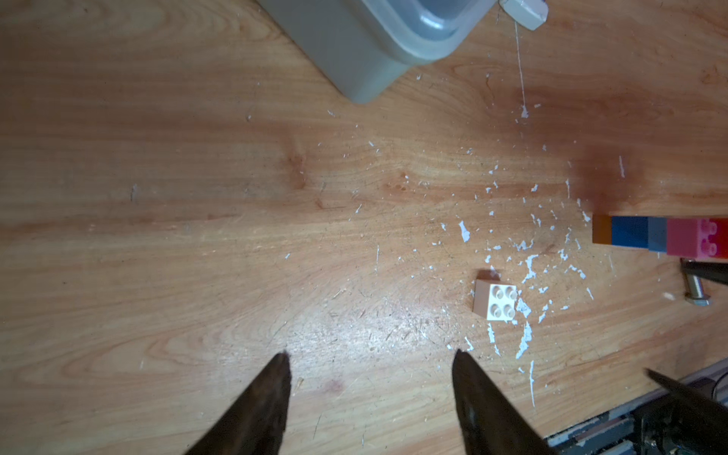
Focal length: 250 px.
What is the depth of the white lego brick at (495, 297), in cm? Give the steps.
Actual size ≈ 3.6 cm
Edge pixels: (493, 320), (497, 282)
Size in pixels = √((497 − 493)² + (320 − 282)²) = 38 px
Distance from the camera = focal length × actual size ÷ size in pixels = 250 × 3.6 ÷ 38 = 23.7 cm
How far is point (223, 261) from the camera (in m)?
0.183
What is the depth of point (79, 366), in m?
0.159
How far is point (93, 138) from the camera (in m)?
0.158
